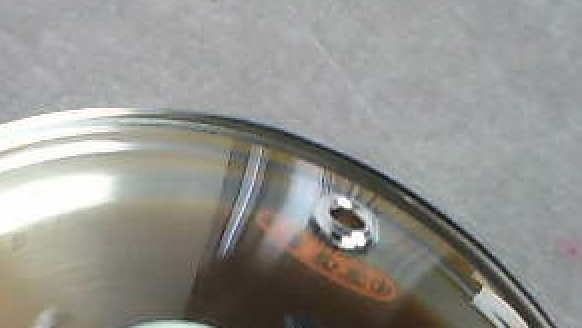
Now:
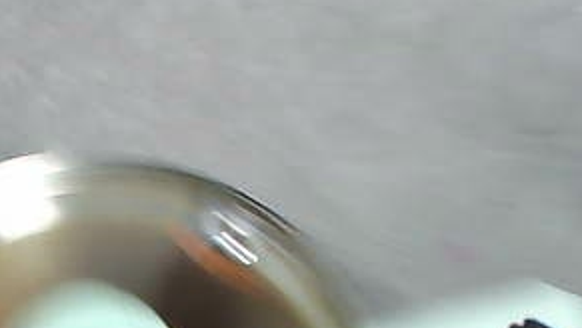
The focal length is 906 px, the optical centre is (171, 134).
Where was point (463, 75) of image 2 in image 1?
[540, 35]
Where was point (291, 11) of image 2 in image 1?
out of view
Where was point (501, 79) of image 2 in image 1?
out of view
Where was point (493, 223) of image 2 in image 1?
out of view
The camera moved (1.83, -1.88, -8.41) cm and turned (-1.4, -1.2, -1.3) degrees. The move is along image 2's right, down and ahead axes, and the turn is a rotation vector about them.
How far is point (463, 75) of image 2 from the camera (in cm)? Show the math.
Same point in image 1: (540, 35)
Lens distortion: small
Without the rotation = (540, 35) rotated by (1.4, 1.2, 1.3) degrees = (566, 20)
Parallax in x = 566 - 463 = 103 px
Pixels from centre = 566 - 171 = 395 px
Depth = (focal length * move right - pixels from centre * move ahead) / parallax = (906 * 1.83 - 395 * (-8.41)) / 103 = (1657.98 - (-3321.95)) / 103 = 4979.93 / 103 = 48.3 cm
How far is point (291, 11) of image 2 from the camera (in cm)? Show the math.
Same point in image 1: out of view, so can't triangulate
Depth by eye ≈ 50.9 cm
